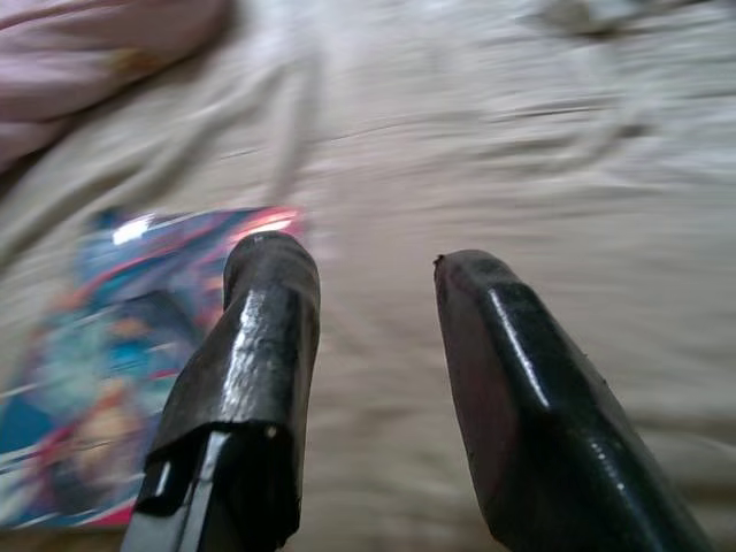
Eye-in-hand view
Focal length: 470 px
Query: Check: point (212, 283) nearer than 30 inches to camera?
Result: Yes
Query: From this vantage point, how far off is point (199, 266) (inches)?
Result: 12.3 inches
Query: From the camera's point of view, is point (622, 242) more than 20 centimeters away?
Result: Yes
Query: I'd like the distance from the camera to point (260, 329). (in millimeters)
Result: 63 millimeters
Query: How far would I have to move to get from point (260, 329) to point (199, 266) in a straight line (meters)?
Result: 0.268 meters
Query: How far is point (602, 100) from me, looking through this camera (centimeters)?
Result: 45.8 centimeters
